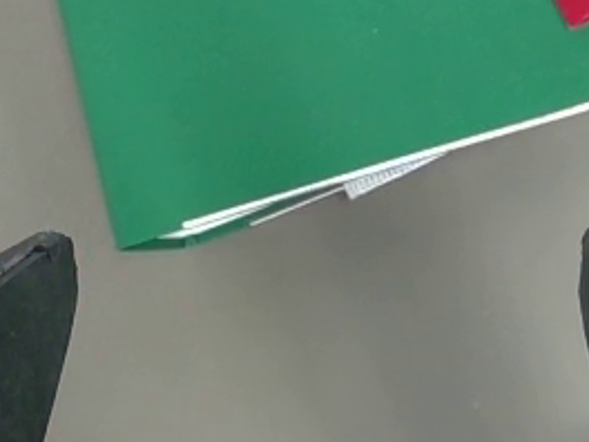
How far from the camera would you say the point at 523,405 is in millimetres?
386

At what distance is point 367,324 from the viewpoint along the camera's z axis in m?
0.408

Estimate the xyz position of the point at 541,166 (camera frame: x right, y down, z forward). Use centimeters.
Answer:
(11.0, -2.5, 38.6)

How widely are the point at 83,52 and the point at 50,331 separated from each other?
9.98 inches

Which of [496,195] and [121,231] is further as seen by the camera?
[496,195]

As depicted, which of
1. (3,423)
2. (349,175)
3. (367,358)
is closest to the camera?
(3,423)

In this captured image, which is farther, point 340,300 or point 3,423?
point 340,300

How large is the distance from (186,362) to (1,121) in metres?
0.167

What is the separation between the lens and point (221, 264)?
432mm

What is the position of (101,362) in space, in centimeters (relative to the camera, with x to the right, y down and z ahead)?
(-9.7, 7.1, 45.1)

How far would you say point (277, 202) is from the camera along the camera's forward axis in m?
0.389

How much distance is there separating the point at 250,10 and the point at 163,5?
0.125 feet

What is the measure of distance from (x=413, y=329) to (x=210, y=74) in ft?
0.483

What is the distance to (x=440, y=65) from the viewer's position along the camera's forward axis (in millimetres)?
349

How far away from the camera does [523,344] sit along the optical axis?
0.386m

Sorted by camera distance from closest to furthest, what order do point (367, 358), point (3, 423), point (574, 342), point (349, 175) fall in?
point (3, 423) → point (349, 175) → point (574, 342) → point (367, 358)

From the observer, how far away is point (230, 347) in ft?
1.407

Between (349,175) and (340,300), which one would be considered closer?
(349,175)

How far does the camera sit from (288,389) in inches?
16.50

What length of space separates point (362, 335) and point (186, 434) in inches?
3.98

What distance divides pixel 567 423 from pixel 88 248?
24.7 cm

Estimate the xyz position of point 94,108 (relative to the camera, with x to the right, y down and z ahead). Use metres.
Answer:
(-0.085, -0.048, 0.369)

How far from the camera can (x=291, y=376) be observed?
0.419 metres
